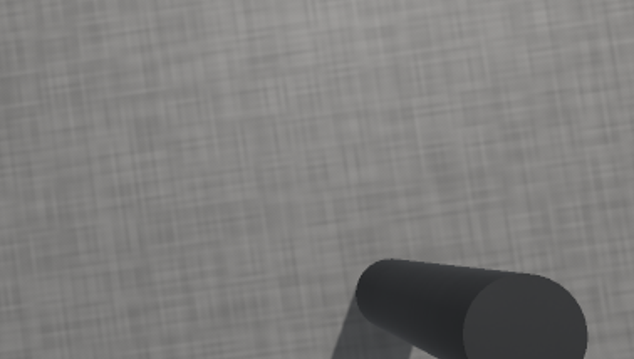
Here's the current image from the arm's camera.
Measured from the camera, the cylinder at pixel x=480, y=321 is 122 mm away.
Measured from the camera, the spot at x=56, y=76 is 193 mm away.
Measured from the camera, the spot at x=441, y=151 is 215 mm away.
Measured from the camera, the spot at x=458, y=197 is 214 mm away.
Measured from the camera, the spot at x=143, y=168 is 195 mm away.
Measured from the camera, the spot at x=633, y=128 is 228 mm away.
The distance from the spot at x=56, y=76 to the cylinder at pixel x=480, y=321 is 157 mm.
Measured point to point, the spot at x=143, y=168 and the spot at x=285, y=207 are 52 mm apart.
